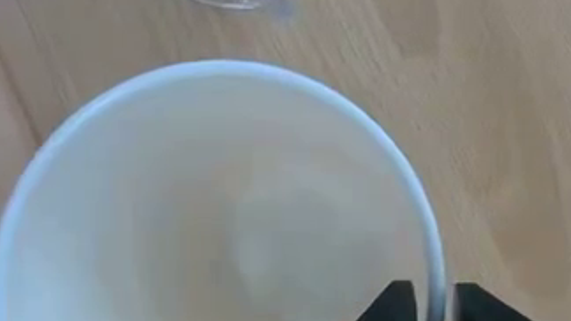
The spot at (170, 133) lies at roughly 5.3 inches from the camera.
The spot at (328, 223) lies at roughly 5.7 inches from the camera.
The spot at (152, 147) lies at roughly 5.3 inches from the camera.
